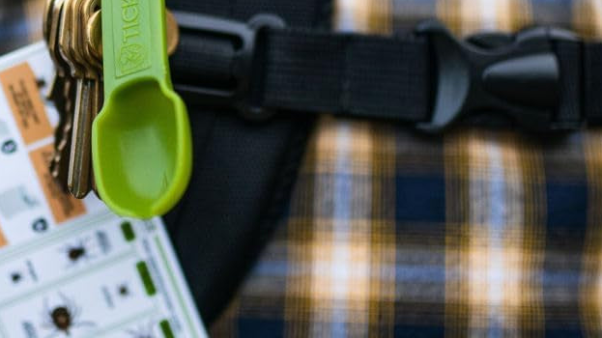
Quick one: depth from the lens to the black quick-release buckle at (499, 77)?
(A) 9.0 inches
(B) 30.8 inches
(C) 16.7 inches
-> C
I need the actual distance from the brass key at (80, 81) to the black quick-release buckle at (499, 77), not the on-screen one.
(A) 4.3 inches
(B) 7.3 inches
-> A
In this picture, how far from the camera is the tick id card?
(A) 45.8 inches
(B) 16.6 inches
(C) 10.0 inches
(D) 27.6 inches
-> B
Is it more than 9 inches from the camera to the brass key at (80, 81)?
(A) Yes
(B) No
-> A
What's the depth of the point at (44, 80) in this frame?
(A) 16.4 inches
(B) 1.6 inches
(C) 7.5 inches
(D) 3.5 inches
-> A
